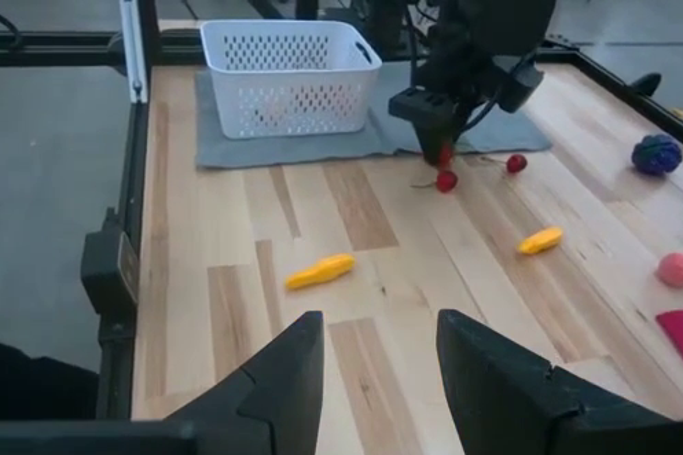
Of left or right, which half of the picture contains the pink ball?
Right.

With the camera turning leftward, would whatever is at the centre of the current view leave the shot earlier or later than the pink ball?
Later.

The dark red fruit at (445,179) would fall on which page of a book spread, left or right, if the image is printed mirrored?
Left.

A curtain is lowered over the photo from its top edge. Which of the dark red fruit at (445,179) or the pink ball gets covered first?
The dark red fruit.

